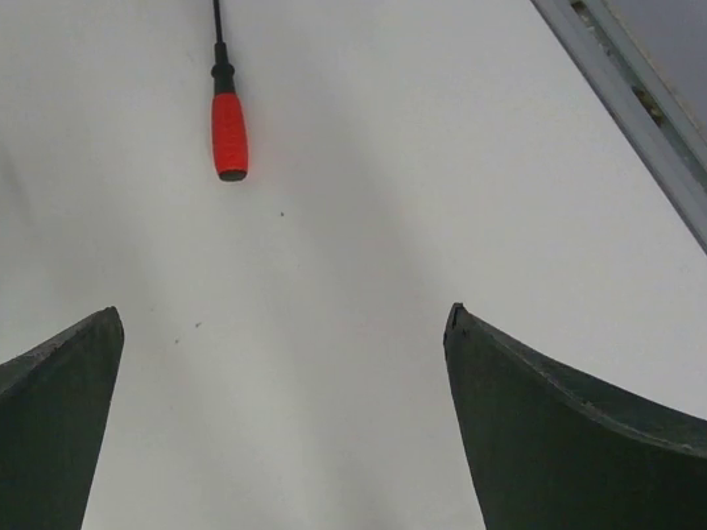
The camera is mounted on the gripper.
Seen from the camera, the thin black shaft at (216,15) lies at a depth of 15.3 inches.
Point (284,20) has a depth from the camera of 15.2 inches.
The photo places the screwdriver at (223,81) at a depth of 14.6 inches.
From the viewpoint of this photo, point (426,90) is 14.6 inches away.
